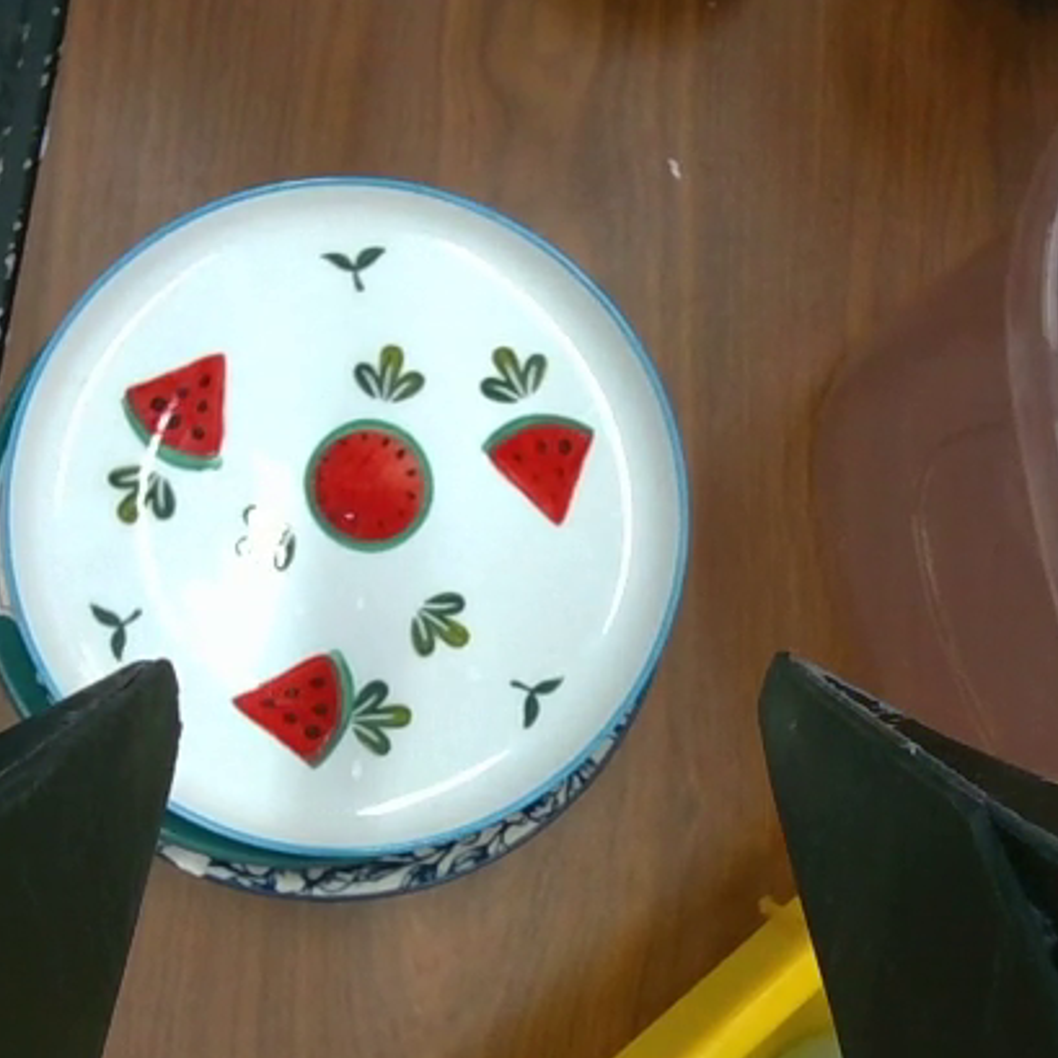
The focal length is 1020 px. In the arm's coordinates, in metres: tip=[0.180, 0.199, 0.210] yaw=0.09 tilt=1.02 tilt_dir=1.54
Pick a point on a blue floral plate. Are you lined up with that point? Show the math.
Blue floral plate: pixel (404, 867)
Where the gripper would land if it went straight down: (368, 688)
Error right in the picture ~ 0.013 m
Error up in the picture ~ -0.056 m
Picture right, in the arm's axes = (cos(yaw), sin(yaw)) = (cos(0.09), sin(0.09)) = (0.996, 0.090)
Picture up, in the arm's axes = (-sin(yaw), cos(yaw)) = (-0.090, 0.996)
Move = error right * picture right + error up * picture up = 0.013 * (0.996, 0.090) + (-0.056) * (-0.090, 0.996) = (0.018, -0.055) m
Goal = tip + move = (0.180, 0.199) + (0.018, -0.055) = (0.198, 0.144) m
Distance to move = sqrt(0.018**2 + (-0.055)**2) = 0.058 m
Lined up (within 0.02 m)? 0.058 >= 0.02, so no
